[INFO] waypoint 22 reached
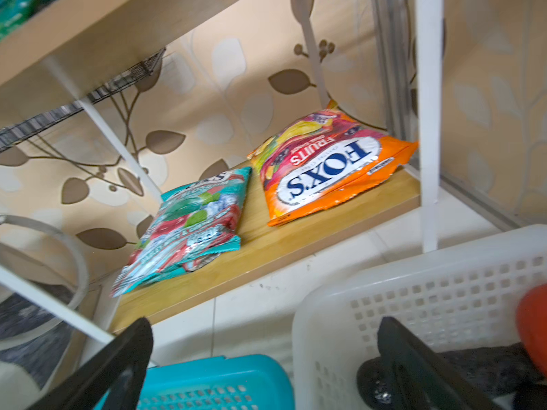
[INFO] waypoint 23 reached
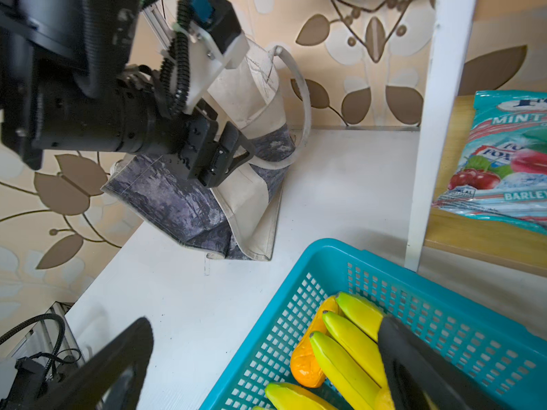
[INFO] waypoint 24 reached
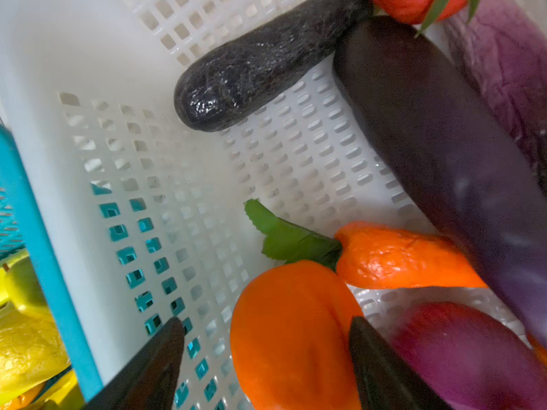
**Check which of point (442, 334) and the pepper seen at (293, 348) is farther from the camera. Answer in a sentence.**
Point (442, 334) is deeper.

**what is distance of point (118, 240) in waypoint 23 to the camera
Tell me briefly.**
About 72.2 cm from the camera.

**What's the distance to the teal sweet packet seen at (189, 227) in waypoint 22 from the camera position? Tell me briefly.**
Approximately 21.0 cm.

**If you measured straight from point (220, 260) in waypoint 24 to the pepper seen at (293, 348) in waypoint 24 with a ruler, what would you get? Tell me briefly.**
Around 7.2 cm, point to point.

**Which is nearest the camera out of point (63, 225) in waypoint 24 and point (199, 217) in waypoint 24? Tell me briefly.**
Looks like point (63, 225) in waypoint 24.

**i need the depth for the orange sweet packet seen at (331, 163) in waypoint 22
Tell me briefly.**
Depth: 20.2 cm.

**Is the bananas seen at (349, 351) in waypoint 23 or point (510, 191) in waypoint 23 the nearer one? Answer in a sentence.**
Point (510, 191) in waypoint 23 is the nearer one.

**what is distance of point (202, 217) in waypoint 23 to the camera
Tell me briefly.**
Approximately 39.6 cm.

